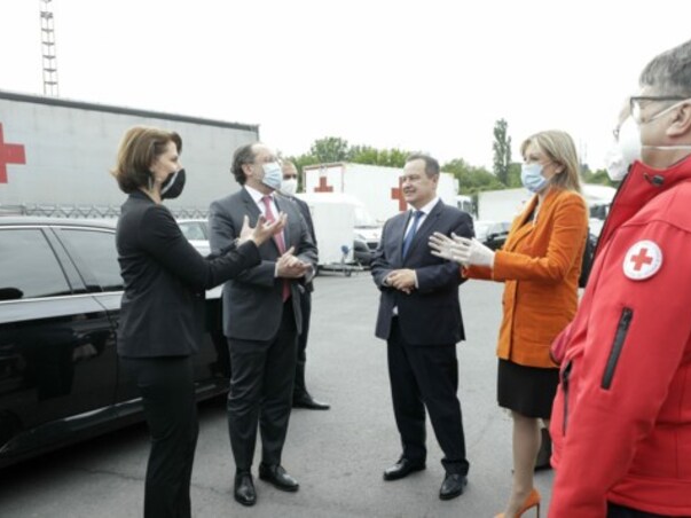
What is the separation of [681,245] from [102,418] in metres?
3.46

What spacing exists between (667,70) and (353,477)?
3.01 metres

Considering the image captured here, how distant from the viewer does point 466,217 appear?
3.42 metres

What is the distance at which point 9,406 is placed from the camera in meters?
3.08

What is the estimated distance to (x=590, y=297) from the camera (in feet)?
4.41

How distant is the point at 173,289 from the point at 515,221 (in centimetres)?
180

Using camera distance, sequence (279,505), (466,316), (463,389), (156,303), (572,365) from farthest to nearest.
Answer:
(466,316) → (463,389) → (279,505) → (156,303) → (572,365)

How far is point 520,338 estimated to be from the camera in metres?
2.84

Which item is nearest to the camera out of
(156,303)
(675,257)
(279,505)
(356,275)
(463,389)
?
(675,257)

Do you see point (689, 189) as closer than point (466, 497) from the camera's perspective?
Yes

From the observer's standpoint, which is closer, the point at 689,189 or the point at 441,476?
the point at 689,189

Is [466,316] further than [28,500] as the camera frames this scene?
Yes

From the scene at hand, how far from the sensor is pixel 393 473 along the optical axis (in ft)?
11.5

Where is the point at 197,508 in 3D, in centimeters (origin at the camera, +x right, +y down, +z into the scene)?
(-84, 142, 324)

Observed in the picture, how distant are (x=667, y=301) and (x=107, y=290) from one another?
3481 millimetres

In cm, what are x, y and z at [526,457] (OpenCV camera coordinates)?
(94, 103, 288)

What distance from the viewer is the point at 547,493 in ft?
10.9

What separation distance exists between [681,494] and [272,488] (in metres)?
2.69

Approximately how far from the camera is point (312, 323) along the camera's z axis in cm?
863

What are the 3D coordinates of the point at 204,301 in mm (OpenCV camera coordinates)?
(-1076, 329, 4346)

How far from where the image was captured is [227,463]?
385cm

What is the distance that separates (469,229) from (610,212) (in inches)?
78.7

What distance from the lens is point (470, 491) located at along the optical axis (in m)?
3.35
